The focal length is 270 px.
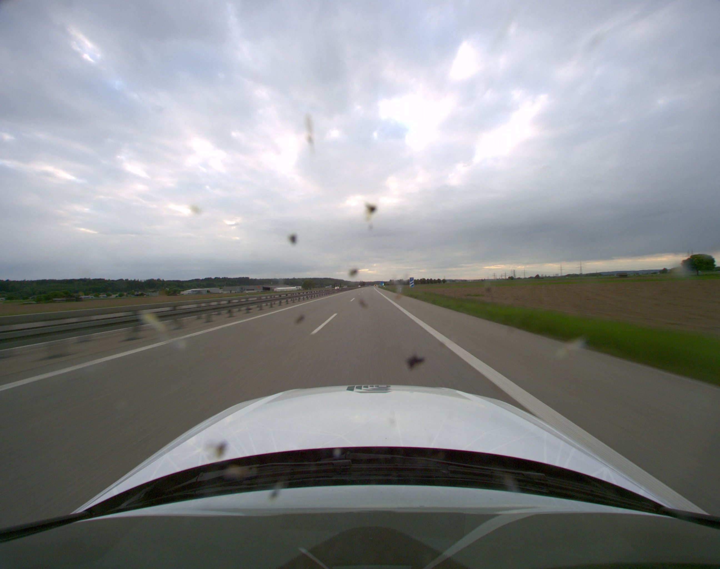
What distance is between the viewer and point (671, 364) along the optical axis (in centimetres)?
463

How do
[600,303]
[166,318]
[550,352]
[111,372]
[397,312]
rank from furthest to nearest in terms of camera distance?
[600,303] → [397,312] → [166,318] → [550,352] → [111,372]

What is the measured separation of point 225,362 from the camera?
5465mm

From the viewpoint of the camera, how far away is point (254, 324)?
36.6 feet

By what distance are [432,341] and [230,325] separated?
8.16 metres

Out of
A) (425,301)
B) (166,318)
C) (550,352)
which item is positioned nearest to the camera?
(550,352)

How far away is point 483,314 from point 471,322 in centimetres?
192

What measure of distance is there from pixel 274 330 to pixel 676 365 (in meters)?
9.72

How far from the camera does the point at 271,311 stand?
667 inches

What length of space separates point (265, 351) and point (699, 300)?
132 ft

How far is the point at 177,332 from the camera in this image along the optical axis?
9.38 meters

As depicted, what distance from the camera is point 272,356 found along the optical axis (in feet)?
19.5

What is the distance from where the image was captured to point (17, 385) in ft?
14.4

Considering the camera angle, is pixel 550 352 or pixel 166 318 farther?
pixel 166 318

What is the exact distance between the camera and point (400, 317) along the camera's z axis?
12.6 meters

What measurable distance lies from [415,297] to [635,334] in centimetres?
2501

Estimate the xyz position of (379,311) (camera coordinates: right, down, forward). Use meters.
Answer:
(0.82, 1.65, 15.59)

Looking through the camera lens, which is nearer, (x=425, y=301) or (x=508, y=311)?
(x=508, y=311)

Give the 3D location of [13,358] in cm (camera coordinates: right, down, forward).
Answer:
(-907, 193, 695)

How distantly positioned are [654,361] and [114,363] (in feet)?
34.4

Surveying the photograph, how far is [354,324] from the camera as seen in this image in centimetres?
1085

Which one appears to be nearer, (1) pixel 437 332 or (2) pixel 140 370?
(2) pixel 140 370

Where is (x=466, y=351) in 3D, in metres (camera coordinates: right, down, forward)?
(2.29, 1.52, 6.08)
